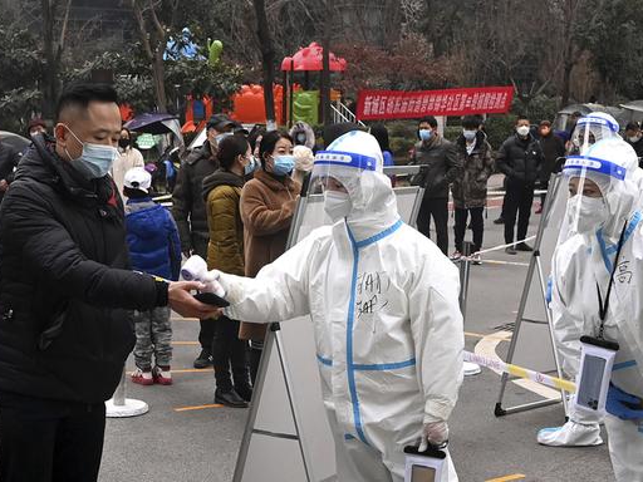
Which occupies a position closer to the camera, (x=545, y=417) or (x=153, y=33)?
(x=545, y=417)

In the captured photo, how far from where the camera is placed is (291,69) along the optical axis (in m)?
25.1

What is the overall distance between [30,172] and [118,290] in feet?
1.84

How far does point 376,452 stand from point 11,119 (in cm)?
3076

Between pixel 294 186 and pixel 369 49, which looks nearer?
pixel 294 186

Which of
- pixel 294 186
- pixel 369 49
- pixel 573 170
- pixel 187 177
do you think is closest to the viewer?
pixel 573 170

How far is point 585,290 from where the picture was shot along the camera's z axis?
17.3ft

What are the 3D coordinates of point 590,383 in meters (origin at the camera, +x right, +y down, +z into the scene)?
(1.12, 0.59, 5.05)

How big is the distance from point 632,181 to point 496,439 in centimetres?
268

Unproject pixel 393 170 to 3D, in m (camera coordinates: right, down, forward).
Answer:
(0.45, -0.45, 7.63)

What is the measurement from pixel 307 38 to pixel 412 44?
145 inches

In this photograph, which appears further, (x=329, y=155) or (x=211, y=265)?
(x=211, y=265)

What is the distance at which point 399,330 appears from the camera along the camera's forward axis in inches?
168

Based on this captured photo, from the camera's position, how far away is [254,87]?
30.7 meters

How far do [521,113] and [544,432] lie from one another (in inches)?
1258

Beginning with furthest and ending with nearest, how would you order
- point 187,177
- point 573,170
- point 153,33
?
point 153,33, point 187,177, point 573,170

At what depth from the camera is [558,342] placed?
6.16m

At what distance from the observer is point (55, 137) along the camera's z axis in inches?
165

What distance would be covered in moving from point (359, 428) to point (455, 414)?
371 cm

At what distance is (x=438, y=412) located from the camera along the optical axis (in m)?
4.12

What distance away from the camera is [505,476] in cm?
662

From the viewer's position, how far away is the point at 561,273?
5494mm

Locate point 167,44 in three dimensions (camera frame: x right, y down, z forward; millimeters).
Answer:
(-3275, -4184, 25882)
